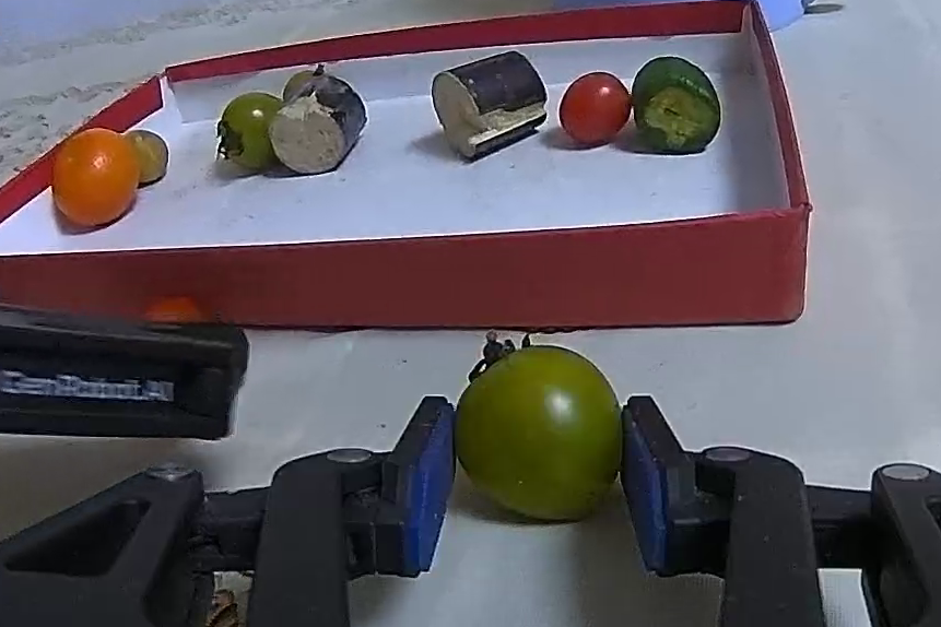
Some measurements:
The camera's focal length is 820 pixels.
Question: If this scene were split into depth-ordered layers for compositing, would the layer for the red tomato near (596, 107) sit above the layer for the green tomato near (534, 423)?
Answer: No.

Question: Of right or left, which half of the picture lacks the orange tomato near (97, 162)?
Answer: Right.

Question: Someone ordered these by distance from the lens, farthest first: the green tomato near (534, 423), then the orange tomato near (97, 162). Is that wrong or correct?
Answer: Wrong.

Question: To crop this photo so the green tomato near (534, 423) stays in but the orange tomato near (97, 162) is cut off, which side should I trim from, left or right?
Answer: Left.

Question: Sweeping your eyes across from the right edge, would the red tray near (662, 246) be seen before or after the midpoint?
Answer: Before.

